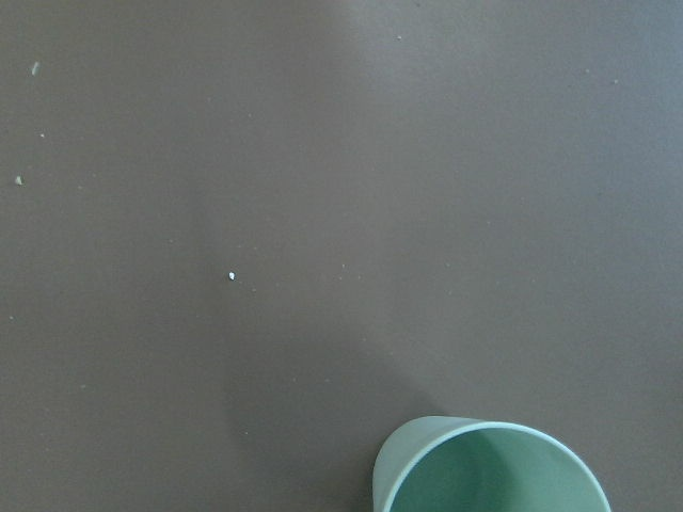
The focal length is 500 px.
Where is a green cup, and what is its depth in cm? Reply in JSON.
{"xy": [440, 464], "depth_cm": 23.6}
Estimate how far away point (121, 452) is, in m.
0.23
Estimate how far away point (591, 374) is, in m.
0.25
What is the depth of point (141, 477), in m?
0.23
